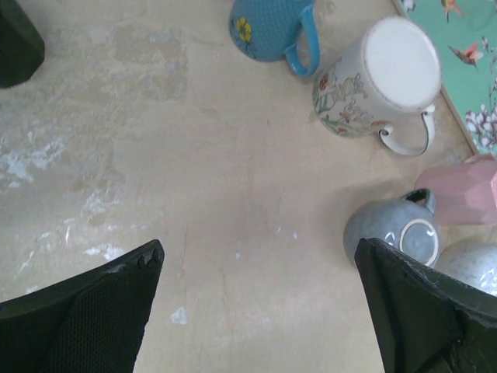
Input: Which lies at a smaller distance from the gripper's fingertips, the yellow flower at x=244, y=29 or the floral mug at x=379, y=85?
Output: floral mug
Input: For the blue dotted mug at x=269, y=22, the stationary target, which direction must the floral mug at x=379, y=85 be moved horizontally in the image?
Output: left
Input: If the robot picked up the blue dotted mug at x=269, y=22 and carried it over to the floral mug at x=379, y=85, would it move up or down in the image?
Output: down
